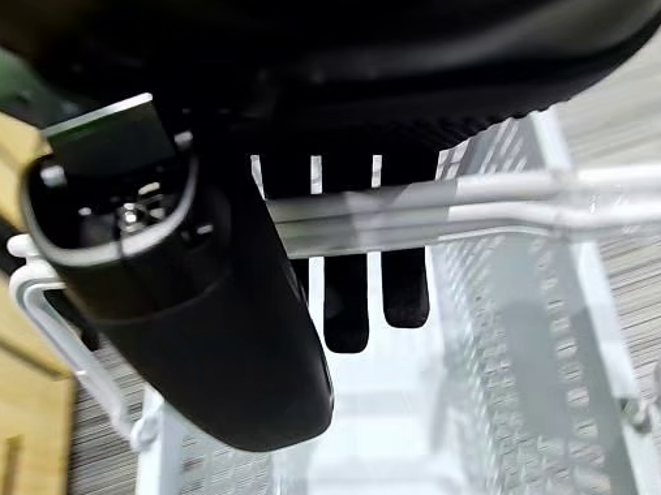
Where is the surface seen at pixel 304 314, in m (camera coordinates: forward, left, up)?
(0.083, 0.006, -0.014)

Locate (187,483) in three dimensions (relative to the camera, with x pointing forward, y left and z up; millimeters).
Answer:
(235, 91, -150)

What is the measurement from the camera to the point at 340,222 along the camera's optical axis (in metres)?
0.099

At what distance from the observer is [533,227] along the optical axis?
0.342 feet

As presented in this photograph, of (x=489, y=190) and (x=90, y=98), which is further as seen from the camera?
(x=489, y=190)

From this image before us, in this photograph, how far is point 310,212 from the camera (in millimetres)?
98

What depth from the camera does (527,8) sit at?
0.049 metres

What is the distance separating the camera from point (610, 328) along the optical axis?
203 millimetres

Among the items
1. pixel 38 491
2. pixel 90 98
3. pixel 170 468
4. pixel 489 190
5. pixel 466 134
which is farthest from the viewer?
pixel 38 491

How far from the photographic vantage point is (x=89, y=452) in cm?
62.0

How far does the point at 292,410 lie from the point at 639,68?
1.284 m

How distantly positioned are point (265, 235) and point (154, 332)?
0.024m

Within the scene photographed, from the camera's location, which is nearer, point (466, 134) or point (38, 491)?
point (466, 134)

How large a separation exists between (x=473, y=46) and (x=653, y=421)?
0.699 ft

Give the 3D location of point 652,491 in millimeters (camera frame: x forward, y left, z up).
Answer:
(175, -147, -112)

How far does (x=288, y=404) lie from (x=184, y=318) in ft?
0.125

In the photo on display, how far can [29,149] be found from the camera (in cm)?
80.4

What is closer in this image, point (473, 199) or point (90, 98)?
point (90, 98)

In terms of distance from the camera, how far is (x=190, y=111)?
56 mm

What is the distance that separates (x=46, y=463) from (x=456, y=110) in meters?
0.716

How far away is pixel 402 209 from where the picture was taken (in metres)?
0.098

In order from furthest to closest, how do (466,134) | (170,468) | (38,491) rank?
(38,491)
(170,468)
(466,134)
